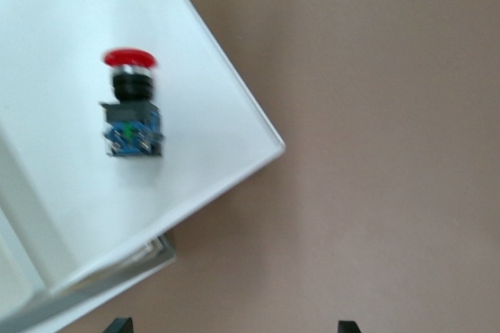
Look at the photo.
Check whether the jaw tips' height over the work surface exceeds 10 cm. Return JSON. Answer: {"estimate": true}
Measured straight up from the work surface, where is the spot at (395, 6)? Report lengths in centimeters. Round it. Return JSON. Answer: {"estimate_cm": 0}
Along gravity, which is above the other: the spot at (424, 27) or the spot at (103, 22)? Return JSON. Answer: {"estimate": "spot at (103, 22)"}
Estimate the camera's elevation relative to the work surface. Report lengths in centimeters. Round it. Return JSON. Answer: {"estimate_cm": 42}
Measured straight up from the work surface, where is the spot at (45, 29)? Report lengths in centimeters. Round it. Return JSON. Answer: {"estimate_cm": 15}
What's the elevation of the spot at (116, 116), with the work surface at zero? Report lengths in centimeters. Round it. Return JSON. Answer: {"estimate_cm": 18}
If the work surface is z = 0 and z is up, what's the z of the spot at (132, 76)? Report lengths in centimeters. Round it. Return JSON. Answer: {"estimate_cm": 17}
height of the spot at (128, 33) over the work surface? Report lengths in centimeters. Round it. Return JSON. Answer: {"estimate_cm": 14}
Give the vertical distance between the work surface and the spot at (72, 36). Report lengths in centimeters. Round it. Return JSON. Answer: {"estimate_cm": 14}
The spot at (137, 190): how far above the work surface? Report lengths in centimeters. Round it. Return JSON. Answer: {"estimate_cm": 14}
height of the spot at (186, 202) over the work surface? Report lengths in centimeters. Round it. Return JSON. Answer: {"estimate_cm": 14}
